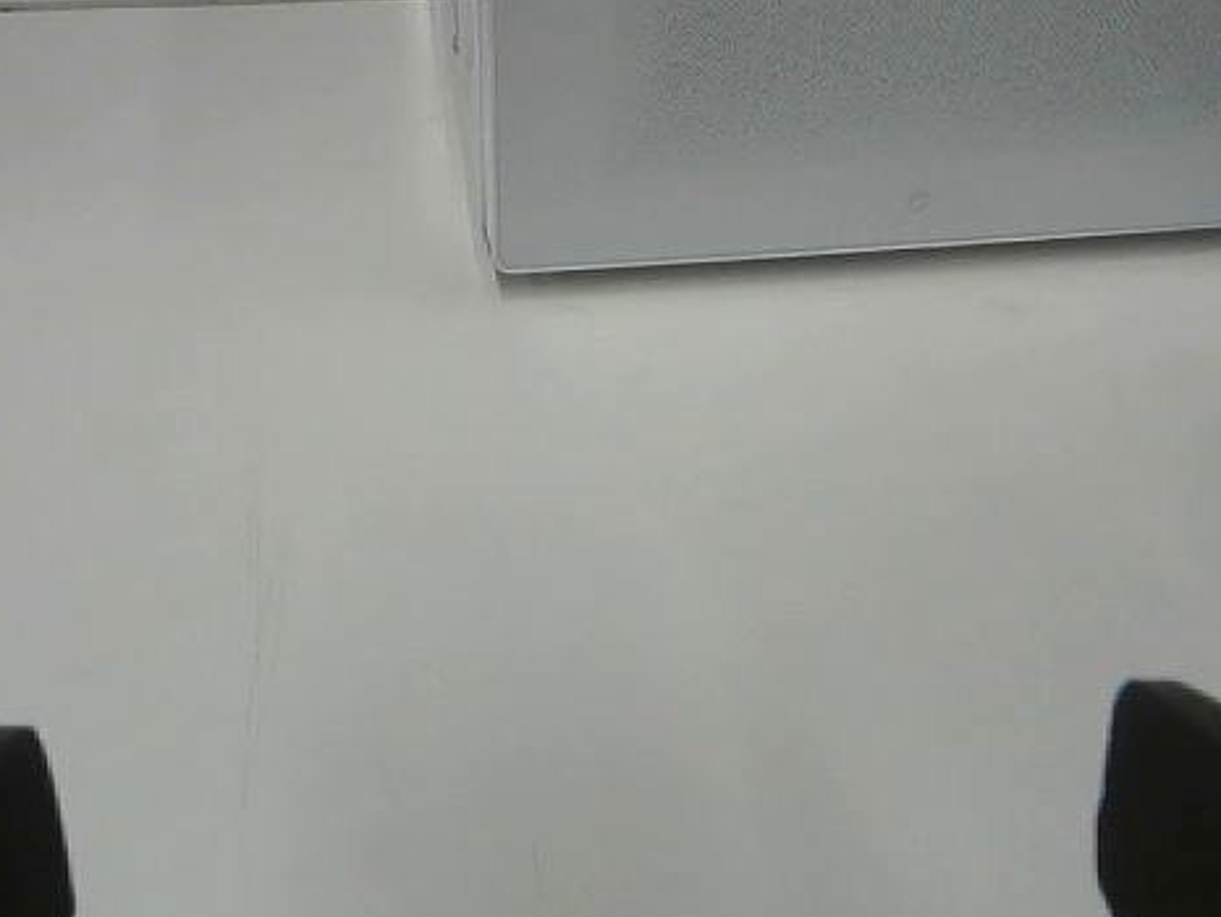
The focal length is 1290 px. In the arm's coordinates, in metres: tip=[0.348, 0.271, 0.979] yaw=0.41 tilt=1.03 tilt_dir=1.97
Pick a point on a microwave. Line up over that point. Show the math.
Microwave: pixel (695, 85)
Where the gripper would land: below the picture
Error right in the picture ≈ 0.044 m
Error up in the picture ≈ 0.342 m
Picture right, in the arm's axes = (cos(yaw), sin(yaw)) = (cos(0.41), sin(0.41)) = (0.917, 0.399)
Picture up, in the arm's axes = (-sin(yaw), cos(yaw)) = (-0.399, 0.917)
Move = error right · picture right + error up · picture up = 0.044 · (0.917, 0.399) + 0.342 · (-0.399, 0.917) = (-0.096, 0.331) m
Goal = tip + move = (0.348, 0.271) + (-0.096, 0.331) = (0.252, 0.602) m
Distance to move = √((-0.096)² + 0.331²) = 0.345 m
Lined up before moving (within 0.02 m)? 0.345 ≥ 0.02, so no
